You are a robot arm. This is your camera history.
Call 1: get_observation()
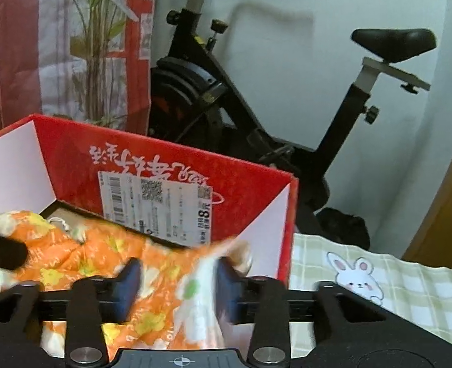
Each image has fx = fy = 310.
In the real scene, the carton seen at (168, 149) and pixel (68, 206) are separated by 172 mm, point to point.
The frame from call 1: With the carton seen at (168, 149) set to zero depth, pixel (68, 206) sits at 68 mm.
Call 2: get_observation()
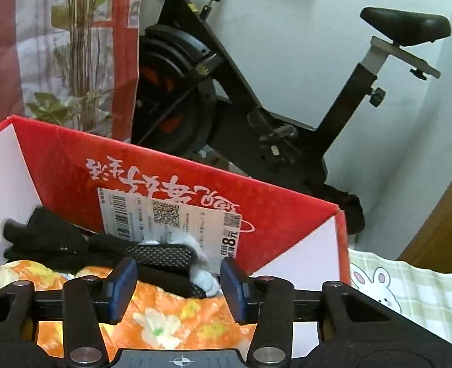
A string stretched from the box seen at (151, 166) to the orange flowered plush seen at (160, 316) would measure 116 mm.
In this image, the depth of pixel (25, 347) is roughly 47 mm.
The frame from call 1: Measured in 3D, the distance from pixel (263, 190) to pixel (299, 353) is 157 mm.
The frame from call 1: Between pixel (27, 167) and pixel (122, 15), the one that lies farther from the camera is pixel (122, 15).
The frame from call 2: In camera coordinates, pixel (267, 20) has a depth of 1022 mm.
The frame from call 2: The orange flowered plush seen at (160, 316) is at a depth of 202 mm.
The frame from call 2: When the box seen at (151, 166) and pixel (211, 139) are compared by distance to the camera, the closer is the box seen at (151, 166).
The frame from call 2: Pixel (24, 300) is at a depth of 66 mm.
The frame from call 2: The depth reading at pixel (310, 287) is 205 mm.
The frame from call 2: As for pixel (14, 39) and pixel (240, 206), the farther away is pixel (14, 39).
